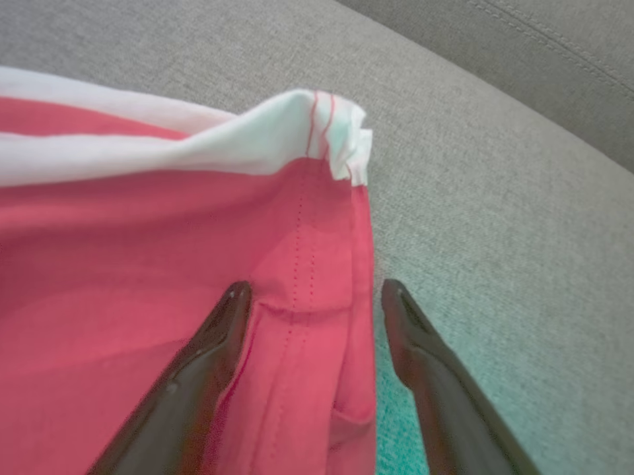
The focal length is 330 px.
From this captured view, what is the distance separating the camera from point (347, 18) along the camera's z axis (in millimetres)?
159

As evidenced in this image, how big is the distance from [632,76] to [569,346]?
250 millimetres

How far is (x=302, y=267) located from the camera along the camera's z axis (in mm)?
103

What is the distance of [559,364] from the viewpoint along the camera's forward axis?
0.109 m

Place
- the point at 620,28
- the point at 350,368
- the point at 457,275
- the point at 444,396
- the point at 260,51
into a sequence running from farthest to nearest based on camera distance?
the point at 620,28
the point at 260,51
the point at 457,275
the point at 350,368
the point at 444,396

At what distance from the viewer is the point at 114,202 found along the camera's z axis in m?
0.096

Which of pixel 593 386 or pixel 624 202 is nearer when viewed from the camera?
pixel 593 386

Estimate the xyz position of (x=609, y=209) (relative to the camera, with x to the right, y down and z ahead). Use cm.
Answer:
(13.0, -1.3, 14.4)

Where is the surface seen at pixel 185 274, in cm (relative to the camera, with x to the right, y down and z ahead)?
(-4.0, 1.2, 9.9)

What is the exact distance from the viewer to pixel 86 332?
0.087m

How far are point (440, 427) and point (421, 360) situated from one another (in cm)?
1.6

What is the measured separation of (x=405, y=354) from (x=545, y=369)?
0.209 feet

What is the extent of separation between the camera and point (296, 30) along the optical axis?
145 mm

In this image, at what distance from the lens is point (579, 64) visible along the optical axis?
246 millimetres

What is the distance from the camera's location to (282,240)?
0.106 m

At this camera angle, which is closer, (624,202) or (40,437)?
(40,437)

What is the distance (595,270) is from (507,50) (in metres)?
0.201

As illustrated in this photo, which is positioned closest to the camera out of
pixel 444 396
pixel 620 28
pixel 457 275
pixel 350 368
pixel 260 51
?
pixel 444 396

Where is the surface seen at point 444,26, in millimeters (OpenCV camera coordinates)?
(96, -160, 257)

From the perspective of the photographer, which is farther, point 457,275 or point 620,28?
point 620,28

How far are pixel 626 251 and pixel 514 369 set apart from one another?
0.271 ft

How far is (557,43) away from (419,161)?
8.29 inches

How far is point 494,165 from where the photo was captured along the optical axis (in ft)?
0.453
